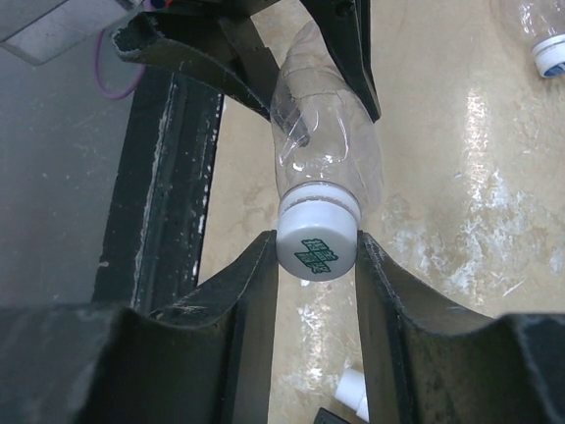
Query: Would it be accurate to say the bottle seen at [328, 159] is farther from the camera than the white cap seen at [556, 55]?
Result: no
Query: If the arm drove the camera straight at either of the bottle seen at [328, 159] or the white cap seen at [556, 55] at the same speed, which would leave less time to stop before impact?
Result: the bottle
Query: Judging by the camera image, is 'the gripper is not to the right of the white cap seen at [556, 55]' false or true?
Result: true
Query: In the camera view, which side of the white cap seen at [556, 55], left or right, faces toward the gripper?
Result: left
